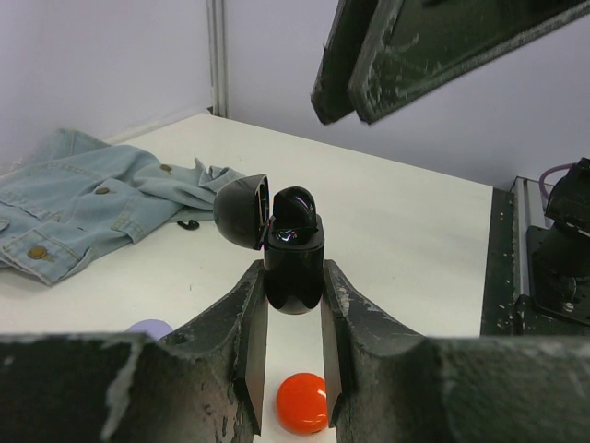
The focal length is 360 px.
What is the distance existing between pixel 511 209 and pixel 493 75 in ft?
0.825

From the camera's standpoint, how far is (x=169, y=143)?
2.419 feet

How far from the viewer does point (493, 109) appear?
2.247 ft

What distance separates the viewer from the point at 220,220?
0.383ft

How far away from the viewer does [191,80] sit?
85.6cm

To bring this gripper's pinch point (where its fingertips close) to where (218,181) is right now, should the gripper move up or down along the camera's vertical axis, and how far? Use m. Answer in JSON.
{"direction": "up", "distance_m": 0.071}

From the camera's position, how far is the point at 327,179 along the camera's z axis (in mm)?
657

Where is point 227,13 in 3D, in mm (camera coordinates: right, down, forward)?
(-172, -484, 832)

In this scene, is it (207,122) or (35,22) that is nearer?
(35,22)

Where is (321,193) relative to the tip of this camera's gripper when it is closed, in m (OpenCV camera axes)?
(0.037, -0.066, 0.465)

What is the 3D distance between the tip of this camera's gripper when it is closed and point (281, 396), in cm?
18.9

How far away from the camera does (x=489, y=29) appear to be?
109 millimetres

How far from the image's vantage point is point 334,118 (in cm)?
13.5

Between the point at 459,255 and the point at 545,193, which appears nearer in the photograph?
the point at 459,255

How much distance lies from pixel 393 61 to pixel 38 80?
2.147 ft

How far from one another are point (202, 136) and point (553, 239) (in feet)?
2.185

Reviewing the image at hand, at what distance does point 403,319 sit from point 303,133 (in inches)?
23.95

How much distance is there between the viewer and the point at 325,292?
0.397ft

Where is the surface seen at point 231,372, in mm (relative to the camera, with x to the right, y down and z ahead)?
(-12, 26, 62)

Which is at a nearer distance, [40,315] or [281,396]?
[281,396]

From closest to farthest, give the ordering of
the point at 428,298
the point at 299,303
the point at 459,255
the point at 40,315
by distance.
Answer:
the point at 299,303 < the point at 40,315 < the point at 428,298 < the point at 459,255

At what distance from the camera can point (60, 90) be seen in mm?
591

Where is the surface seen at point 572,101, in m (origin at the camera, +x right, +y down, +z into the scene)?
(0.477, -0.209, 0.625)

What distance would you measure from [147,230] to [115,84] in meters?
0.377

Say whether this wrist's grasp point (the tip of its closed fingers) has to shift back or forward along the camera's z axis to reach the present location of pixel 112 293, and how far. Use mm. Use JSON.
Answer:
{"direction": "forward", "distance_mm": 240}

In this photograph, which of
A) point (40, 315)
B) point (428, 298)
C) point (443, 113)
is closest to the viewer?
point (40, 315)

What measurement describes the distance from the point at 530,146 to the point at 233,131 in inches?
24.24
